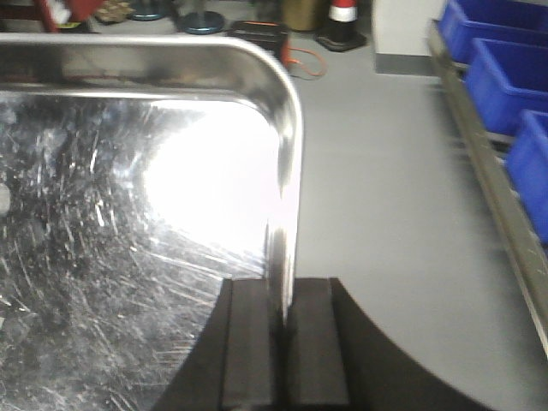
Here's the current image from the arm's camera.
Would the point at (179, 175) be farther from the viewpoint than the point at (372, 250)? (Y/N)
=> N
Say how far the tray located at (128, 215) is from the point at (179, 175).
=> 27 mm
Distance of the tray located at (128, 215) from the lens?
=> 178 mm
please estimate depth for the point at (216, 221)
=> 175 mm
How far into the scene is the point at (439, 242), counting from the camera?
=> 1432 mm
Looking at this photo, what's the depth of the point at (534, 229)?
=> 1212 mm
